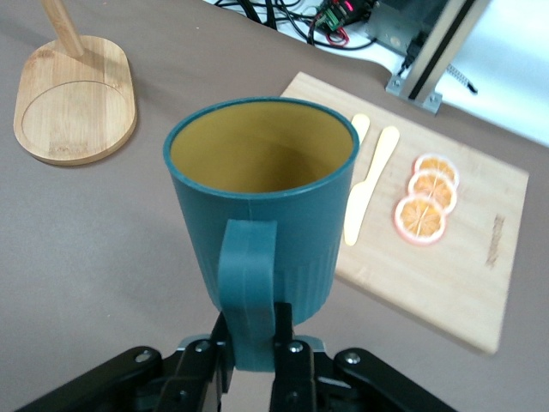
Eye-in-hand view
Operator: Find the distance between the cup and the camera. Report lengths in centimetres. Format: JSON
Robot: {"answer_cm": 18.8}
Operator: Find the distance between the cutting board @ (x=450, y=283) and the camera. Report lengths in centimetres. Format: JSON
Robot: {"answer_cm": 34.3}
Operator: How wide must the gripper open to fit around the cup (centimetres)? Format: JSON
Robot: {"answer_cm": 6.6}
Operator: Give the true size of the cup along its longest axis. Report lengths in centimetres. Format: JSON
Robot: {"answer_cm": 11.4}
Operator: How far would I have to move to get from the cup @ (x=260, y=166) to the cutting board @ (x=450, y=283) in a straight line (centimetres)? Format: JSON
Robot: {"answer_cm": 26.5}
